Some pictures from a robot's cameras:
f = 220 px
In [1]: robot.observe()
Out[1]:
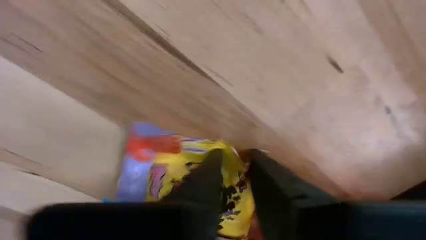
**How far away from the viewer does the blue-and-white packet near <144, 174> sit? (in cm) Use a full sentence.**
The distance from the camera to the blue-and-white packet near <144, 174> is 9.2 cm.

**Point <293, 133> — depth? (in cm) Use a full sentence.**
Looking through the camera, point <293, 133> is about 10.0 cm away.

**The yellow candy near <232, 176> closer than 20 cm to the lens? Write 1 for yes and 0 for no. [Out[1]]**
1

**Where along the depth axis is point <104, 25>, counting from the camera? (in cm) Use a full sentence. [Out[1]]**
The photo places point <104, 25> at a depth of 7.0 cm.

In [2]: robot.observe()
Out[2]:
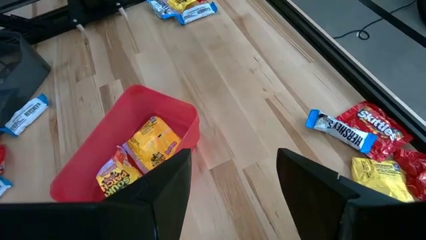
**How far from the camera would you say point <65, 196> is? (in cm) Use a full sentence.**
From the viewpoint of this photo, point <65, 196> is 27.5 cm away.

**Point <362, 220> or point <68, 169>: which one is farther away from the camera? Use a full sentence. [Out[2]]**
Ranking point <362, 220> and point <68, 169> by depth, the farther comes out as point <68, 169>.

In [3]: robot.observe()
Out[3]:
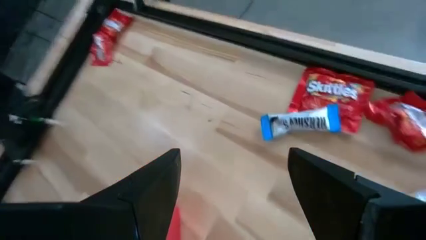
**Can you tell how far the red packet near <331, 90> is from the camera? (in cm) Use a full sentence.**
The photo places the red packet near <331, 90> at a depth of 26.6 cm.

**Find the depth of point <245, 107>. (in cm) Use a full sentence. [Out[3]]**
The photo places point <245, 107> at a depth of 31.9 cm.

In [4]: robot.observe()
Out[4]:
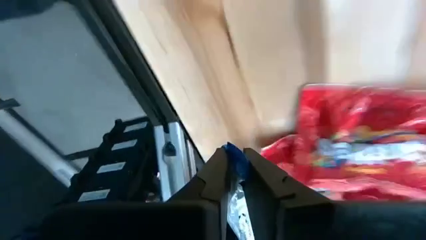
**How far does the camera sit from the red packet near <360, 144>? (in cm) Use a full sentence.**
The photo places the red packet near <360, 144> at a depth of 12.3 cm.

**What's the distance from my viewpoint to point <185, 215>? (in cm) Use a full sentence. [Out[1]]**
The photo places point <185, 215> at a depth of 3.4 cm.

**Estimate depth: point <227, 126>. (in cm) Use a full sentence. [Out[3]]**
The estimated depth of point <227, 126> from the camera is 32.3 cm.

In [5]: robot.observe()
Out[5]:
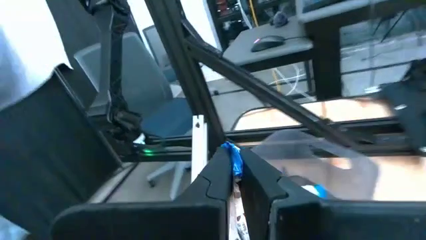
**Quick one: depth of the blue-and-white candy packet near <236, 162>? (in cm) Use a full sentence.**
The blue-and-white candy packet near <236, 162> sits 9.2 cm from the camera.

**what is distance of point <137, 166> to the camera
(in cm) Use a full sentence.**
In camera coordinates, point <137, 166> has a depth of 215.1 cm.

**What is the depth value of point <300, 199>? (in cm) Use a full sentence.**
From the lens, point <300, 199> is about 5.8 cm away.

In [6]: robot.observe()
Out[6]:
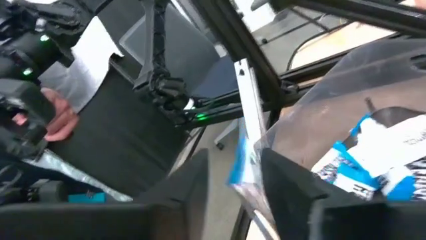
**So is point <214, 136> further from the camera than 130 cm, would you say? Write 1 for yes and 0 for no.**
1

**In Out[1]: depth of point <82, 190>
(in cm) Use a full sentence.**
Measured from the camera, point <82, 190> is 10.8 cm away.

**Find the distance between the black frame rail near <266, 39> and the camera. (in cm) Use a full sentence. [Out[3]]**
The range from the camera to the black frame rail near <266, 39> is 31.8 cm.

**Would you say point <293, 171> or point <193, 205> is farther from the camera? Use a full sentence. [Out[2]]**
Seen from the camera, of point <293, 171> and point <193, 205> the further one is point <193, 205>.

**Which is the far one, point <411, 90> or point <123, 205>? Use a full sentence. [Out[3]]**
As for point <411, 90> and point <123, 205>, the farther away is point <411, 90>.

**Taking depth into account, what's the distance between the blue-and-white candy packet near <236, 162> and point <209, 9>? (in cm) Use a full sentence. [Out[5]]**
The vector from the blue-and-white candy packet near <236, 162> to point <209, 9> has a length of 334.9 cm.

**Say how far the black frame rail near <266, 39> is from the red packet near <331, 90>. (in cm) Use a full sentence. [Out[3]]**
The black frame rail near <266, 39> and the red packet near <331, 90> are 11.9 cm apart.

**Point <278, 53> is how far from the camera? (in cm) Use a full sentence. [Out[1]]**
Seen from the camera, point <278, 53> lies at a depth of 7.9 cm.

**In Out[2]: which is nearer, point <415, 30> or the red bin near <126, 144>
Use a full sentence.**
In the depth comparison of point <415, 30> and the red bin near <126, 144>, the closer one is the red bin near <126, 144>.

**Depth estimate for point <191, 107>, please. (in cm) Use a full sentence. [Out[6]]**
The camera is separated from point <191, 107> by 51.5 cm.

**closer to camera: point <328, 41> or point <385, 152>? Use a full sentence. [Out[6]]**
In the comparison between point <328, 41> and point <385, 152>, the closer to the camera is point <385, 152>.

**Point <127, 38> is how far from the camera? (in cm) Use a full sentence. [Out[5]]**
As far as I can tell, point <127, 38> is 147.0 cm from the camera.

